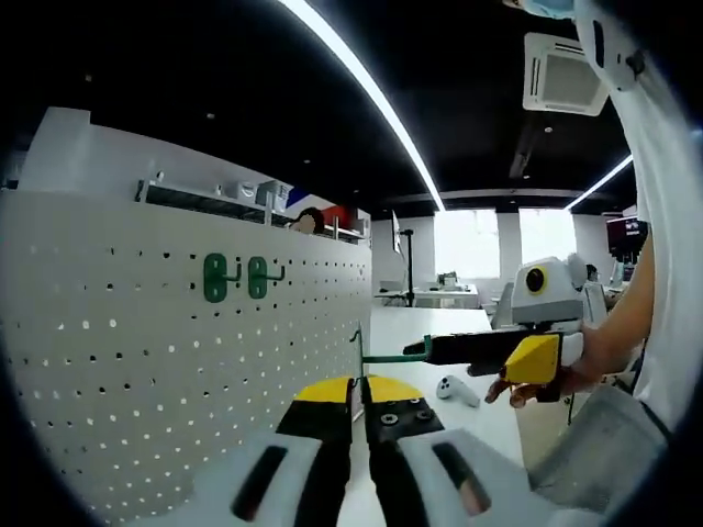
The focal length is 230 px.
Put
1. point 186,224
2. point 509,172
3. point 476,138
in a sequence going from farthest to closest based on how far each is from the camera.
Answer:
point 509,172, point 476,138, point 186,224

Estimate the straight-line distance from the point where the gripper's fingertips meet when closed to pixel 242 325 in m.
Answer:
0.142

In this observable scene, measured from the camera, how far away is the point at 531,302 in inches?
6.93

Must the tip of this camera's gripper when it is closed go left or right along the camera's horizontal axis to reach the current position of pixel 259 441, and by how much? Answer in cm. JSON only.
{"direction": "left", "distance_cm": 2.6}

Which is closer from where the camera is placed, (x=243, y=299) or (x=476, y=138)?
(x=243, y=299)

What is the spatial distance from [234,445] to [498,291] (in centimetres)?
579.9

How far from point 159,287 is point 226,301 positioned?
0.071 metres

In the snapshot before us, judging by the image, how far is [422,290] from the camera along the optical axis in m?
3.809

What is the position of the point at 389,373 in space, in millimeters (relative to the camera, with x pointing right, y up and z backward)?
(110, -333, -677)

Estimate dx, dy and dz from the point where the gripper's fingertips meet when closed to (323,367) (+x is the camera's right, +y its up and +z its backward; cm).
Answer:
(-4.6, -10.3, -21.2)

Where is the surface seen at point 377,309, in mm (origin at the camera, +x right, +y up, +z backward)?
(194, -346, -1964)

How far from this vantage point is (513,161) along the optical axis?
310.5 cm

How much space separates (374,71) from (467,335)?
253.1 centimetres

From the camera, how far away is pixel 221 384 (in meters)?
0.180

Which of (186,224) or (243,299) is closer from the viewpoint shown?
(186,224)

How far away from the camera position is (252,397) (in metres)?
0.212

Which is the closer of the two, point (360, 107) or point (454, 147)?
point (360, 107)

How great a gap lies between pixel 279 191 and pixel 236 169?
0.722m

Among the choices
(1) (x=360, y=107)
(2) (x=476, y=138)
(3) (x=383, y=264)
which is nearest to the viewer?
(1) (x=360, y=107)

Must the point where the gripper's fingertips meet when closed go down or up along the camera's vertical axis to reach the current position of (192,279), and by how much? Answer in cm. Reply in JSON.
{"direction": "up", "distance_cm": 4.1}

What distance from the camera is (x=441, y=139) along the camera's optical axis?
113.94 inches

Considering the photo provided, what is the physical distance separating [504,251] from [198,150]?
20.509ft

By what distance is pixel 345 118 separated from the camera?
7.911ft

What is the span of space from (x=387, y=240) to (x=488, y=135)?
3.295m

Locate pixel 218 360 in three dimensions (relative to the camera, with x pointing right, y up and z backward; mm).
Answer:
(-130, -88, -182)

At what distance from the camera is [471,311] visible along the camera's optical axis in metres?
1.699

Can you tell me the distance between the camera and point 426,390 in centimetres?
55.0
